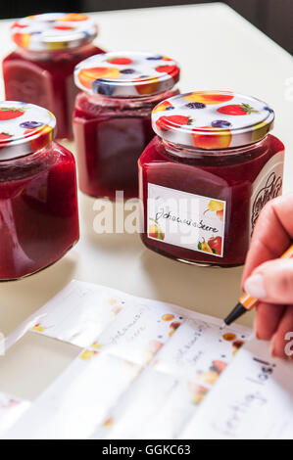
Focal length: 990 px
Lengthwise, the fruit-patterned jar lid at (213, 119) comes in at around 6.8 cm.
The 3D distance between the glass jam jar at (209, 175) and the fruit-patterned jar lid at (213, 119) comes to 3.3 cm.
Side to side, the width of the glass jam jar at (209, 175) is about 8.2 cm.
